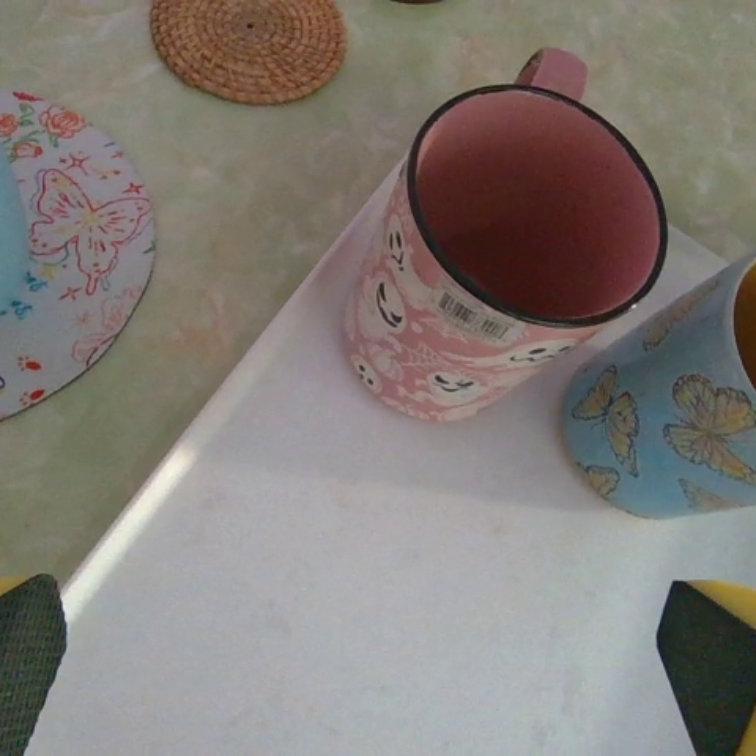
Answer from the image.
Query: Which horizontal and vertical shift centers the end effector on the pink mug at pixel (478, 298)?
[1] left 3 centimeters and up 1 centimeter [2] right 3 centimeters and up 1 centimeter
Result: [2] right 3 centimeters and up 1 centimeter
Query: my fingertips and the butterfly cup at pixel (665, 433): how far apart?
[1] 18 centimeters [2] 12 centimeters
Result: [1] 18 centimeters
Query: In the approach direction, what's the distance between the fingertips and the pink mug at pixel (478, 298)?
[1] 40 centimeters [2] 10 centimeters [3] 20 centimeters
Result: [2] 10 centimeters
